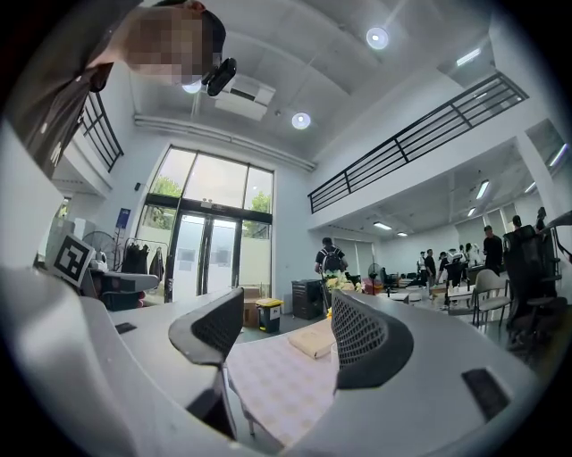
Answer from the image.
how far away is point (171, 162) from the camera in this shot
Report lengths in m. 3.00 metres
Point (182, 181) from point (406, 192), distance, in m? 5.18 metres
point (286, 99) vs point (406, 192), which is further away point (286, 99)
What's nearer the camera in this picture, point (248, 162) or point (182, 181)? point (182, 181)
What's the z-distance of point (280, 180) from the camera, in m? 4.39 metres
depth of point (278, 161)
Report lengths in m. 4.47 metres
